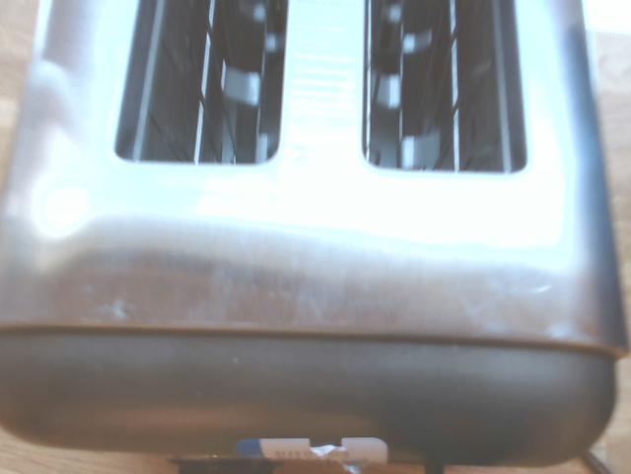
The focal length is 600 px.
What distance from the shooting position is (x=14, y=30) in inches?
13.66

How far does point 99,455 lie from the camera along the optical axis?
283mm

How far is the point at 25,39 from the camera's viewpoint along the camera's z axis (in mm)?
345
